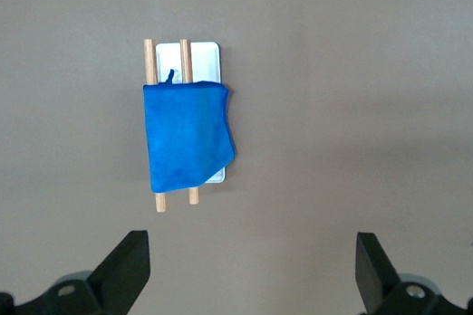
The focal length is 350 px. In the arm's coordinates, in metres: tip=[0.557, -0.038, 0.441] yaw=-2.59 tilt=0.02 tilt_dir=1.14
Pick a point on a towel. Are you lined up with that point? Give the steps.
Towel: pixel (190, 146)
Where the gripper would land: (273, 131)
Offset right in the picture ≈ -0.115 m
Offset up in the picture ≈ -0.006 m
Picture right, in the arm's axes = (cos(yaw), sin(yaw)) = (cos(-2.59), sin(-2.59)) = (-0.852, -0.524)
Picture up, in the arm's axes = (-sin(yaw), cos(yaw)) = (0.524, -0.852)
Move = offset right × picture right + offset up × picture up = -0.115 × (-0.852, -0.524) + (-0.006) × (0.524, -0.852) = (0.095, 0.065) m
Goal = tip + move = (0.557, -0.038) + (0.095, 0.065) = (0.652, 0.027) m
Distance to move = √(0.095² + 0.065²) = 0.115 m
Lined up (within 0.02 m)? 0.115 ≥ 0.02, so no
